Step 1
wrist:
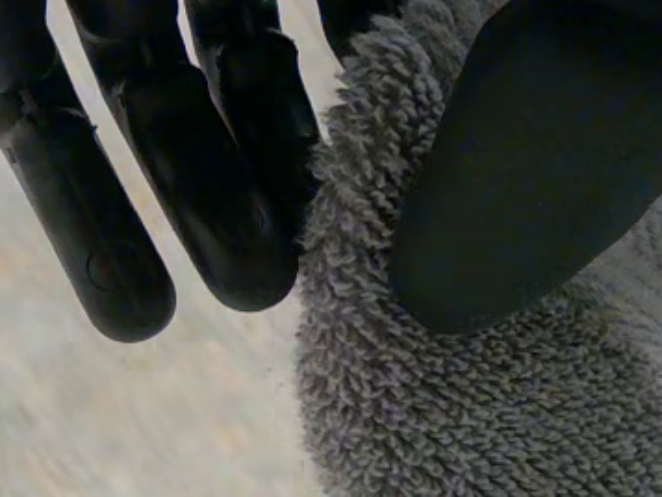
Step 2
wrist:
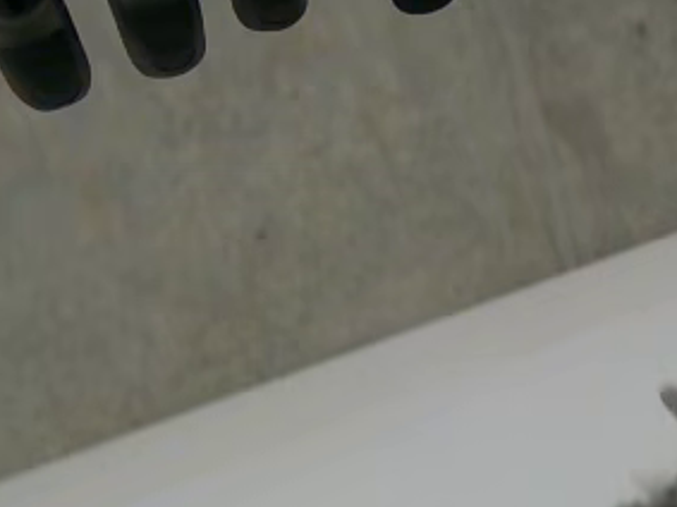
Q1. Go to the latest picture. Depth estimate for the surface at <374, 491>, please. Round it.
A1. roughly 17 in

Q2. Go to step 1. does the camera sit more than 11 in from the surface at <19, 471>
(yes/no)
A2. yes

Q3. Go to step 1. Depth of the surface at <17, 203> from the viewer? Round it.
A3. roughly 27 in

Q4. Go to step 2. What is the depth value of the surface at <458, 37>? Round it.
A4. roughly 26 in

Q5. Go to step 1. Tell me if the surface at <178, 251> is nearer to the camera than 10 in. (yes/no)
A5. no

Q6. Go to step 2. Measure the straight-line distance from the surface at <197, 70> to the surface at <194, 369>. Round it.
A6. roughly 8 in

